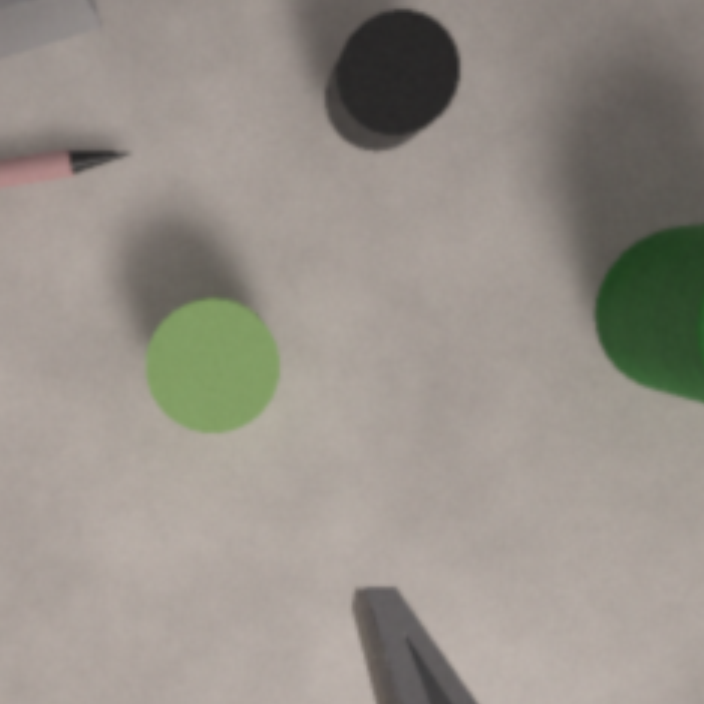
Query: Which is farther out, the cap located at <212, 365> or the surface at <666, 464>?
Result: the surface at <666, 464>
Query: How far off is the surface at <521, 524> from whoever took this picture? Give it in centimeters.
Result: ~25.8 centimeters
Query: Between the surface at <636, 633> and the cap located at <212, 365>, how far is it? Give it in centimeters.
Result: ~16.0 centimeters
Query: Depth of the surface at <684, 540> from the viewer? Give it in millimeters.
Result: ~266 millimeters
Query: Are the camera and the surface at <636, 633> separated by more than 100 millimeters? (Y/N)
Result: Y
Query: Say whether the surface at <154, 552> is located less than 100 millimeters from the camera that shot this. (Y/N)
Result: N
